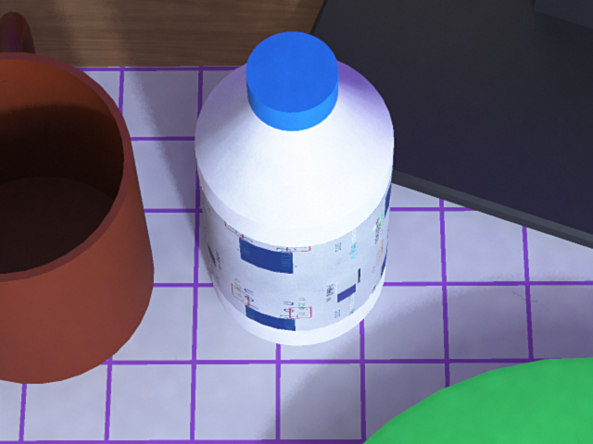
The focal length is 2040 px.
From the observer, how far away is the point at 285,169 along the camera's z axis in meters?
0.676

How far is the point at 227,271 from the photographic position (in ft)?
2.451

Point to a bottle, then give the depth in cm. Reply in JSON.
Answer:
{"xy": [296, 191], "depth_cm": 68.0}

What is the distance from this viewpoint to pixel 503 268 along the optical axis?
0.796 m

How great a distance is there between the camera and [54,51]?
33.08 inches

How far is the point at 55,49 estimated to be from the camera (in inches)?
33.10

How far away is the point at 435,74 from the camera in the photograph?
32.35 inches

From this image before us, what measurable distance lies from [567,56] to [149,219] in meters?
0.181

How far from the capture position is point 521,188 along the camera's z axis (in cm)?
79.9

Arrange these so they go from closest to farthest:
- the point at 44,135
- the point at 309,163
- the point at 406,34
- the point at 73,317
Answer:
1. the point at 309,163
2. the point at 73,317
3. the point at 44,135
4. the point at 406,34

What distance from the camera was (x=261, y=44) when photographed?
66.4 cm

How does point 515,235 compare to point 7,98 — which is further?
point 515,235

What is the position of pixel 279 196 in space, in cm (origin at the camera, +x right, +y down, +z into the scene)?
(-0.6, -0.9, 68.1)

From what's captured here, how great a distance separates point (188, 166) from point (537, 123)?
14.0cm

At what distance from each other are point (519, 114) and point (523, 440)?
0.138 metres

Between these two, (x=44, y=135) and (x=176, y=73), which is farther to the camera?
(x=176, y=73)

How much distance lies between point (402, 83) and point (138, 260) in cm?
14.1

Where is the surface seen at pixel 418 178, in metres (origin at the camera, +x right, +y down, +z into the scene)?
(0.048, -0.017, 0.802)
